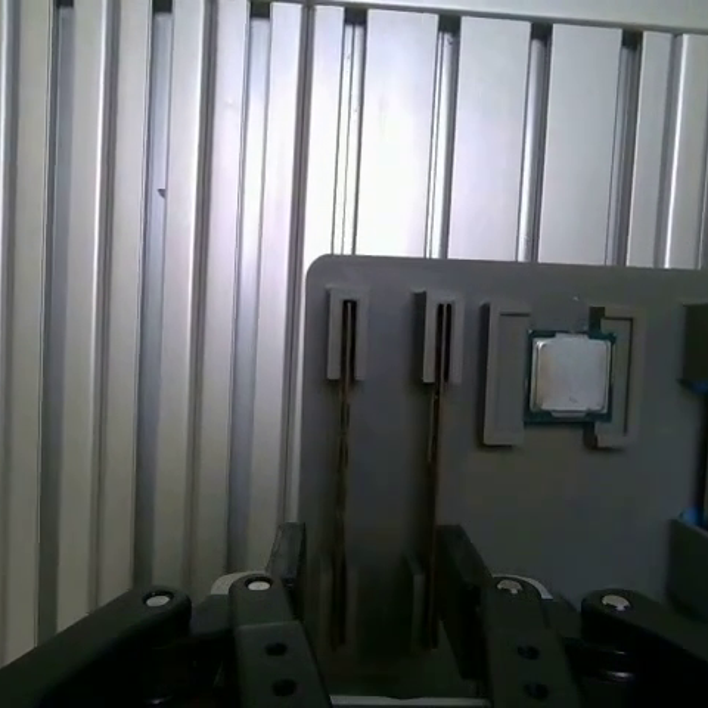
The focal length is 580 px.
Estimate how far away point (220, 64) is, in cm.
23.9
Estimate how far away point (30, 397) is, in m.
0.24
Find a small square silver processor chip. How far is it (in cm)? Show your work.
Position in the image: (570, 387)
Edge pixels: (569, 418), (571, 334)
Apparent size = sqrt((571 - 569)^2 + (418 - 334)^2) = 84 px
Physical size: about 3.4 cm
Distance = focal length * physical size / apparent size = 580 * 3.4 / 84 = 23.5 cm
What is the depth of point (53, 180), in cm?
24.2
